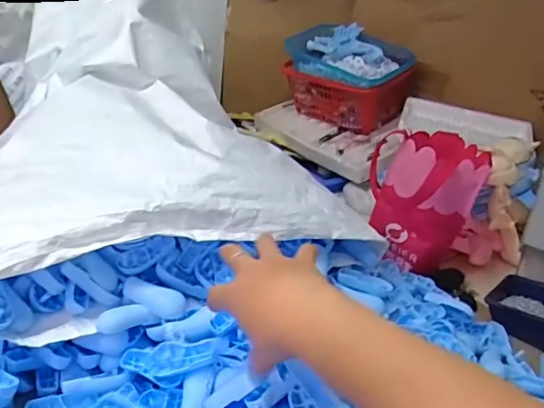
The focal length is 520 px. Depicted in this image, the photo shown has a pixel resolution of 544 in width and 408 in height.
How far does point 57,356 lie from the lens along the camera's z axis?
523mm

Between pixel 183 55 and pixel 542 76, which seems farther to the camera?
pixel 542 76

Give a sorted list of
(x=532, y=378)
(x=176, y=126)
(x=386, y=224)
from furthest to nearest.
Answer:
(x=386, y=224) > (x=176, y=126) > (x=532, y=378)

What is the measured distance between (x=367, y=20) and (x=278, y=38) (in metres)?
0.225

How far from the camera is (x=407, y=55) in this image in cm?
113.1

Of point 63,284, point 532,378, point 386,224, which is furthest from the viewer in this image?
point 386,224

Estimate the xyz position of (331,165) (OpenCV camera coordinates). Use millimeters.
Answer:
(125, -82, 1096)

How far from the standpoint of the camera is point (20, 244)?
18.94 inches

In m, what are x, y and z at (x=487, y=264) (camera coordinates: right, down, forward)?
(0.356, 0.100, 0.865)

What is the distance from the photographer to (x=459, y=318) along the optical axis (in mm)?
692

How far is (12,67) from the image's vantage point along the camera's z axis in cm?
92.6

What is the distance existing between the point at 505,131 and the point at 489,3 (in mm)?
285

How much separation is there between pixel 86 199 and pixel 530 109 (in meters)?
0.983

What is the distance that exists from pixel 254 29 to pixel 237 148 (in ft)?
2.242

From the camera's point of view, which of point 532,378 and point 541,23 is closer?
point 532,378

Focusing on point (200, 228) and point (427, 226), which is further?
point (427, 226)

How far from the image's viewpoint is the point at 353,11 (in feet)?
4.321

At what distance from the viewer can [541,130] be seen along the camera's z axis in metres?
1.102

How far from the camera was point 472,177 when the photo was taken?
2.450 ft

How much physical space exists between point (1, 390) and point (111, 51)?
1.512 ft

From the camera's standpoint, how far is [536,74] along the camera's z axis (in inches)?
44.35

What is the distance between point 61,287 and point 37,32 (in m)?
0.553

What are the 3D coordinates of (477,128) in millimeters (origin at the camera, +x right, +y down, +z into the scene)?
(421, -155, 1072)
